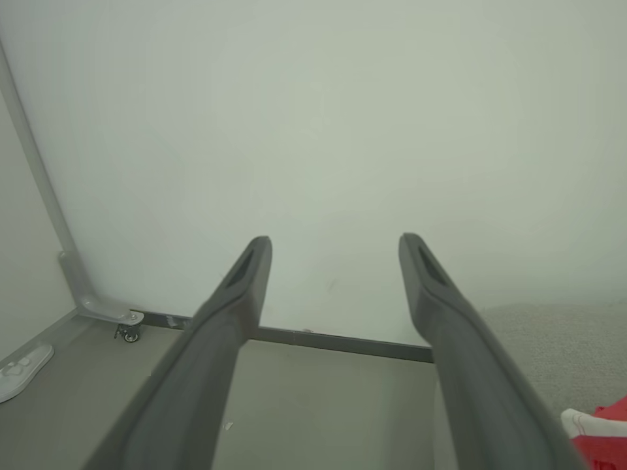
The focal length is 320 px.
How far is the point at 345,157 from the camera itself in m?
0.587

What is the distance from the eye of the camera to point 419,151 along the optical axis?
21.62 inches

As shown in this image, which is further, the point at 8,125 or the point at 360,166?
the point at 8,125

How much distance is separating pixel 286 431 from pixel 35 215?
2.535ft

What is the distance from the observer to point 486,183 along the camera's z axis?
54.5 centimetres

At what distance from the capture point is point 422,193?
581 millimetres

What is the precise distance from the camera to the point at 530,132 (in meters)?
0.492

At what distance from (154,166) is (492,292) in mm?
754

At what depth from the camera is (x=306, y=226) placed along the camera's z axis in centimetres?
67.4

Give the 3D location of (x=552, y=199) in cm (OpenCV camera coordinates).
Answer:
(40.0, -6.0, 52.8)

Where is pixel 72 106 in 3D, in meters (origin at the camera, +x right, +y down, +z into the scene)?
(-0.523, -0.279, 0.689)

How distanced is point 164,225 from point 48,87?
1.248 feet

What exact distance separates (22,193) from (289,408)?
0.786m

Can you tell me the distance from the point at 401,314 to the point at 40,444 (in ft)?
2.596

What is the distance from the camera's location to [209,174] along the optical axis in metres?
0.675

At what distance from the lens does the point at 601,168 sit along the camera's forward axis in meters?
0.487

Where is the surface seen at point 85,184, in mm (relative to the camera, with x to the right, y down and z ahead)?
(-550, -122, 773)

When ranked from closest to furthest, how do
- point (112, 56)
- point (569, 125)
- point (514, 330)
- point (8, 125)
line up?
point (514, 330) < point (569, 125) < point (112, 56) < point (8, 125)

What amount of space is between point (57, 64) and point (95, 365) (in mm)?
707

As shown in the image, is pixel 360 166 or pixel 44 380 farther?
pixel 44 380

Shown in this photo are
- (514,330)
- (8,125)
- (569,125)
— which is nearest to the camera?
(514,330)

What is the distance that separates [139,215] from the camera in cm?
77.3
